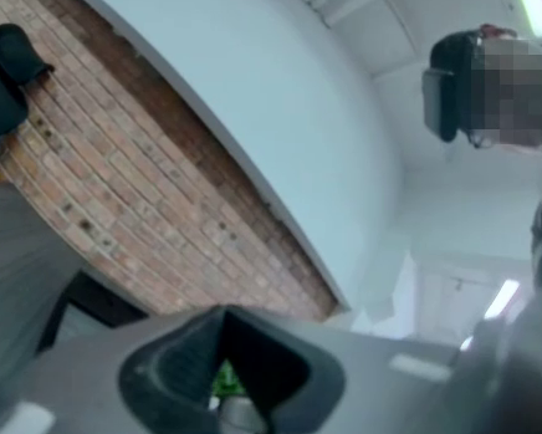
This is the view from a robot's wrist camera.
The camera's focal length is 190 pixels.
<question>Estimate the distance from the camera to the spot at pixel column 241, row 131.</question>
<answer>around 62.0 cm</answer>
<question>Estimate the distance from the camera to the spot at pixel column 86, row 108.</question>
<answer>around 37.4 cm</answer>
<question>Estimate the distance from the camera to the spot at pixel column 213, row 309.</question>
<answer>around 9.7 cm</answer>
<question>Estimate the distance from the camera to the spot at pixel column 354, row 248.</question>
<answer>around 116.5 cm</answer>
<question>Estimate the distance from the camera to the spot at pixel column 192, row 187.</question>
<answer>around 64.1 cm</answer>
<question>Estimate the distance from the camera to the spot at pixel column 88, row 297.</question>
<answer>around 21.2 cm</answer>
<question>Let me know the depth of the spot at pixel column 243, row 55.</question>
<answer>around 60.9 cm</answer>
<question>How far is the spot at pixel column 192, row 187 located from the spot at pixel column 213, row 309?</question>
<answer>around 62.4 cm</answer>
